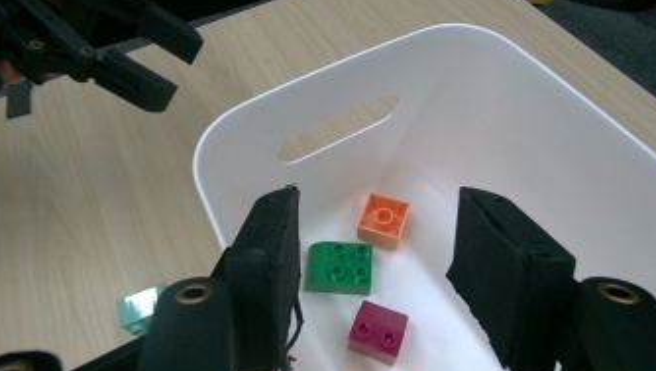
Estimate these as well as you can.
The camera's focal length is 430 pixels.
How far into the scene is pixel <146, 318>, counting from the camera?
0.276m.
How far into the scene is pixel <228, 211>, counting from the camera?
0.224m.
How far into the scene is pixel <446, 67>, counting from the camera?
0.255m.
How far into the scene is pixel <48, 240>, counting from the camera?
0.341m.
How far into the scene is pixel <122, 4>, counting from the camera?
0.268m.
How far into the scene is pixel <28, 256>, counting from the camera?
0.334m.
